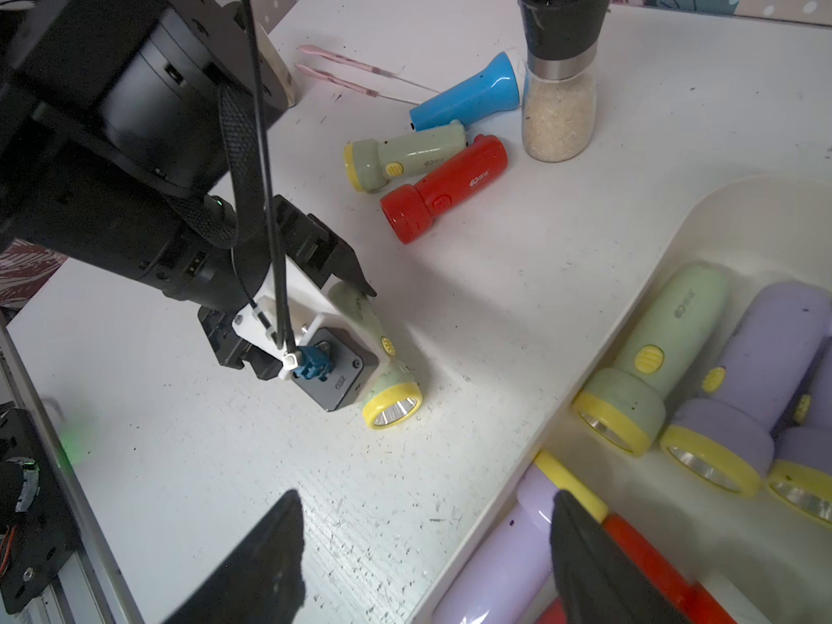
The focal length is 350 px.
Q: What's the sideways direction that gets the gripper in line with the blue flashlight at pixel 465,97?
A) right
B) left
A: A
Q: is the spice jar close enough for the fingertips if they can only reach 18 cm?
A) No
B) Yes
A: A
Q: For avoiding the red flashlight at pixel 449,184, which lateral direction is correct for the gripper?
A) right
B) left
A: B
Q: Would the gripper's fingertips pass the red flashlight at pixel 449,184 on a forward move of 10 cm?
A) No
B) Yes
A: A
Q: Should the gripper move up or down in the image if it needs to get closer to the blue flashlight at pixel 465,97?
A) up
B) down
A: A
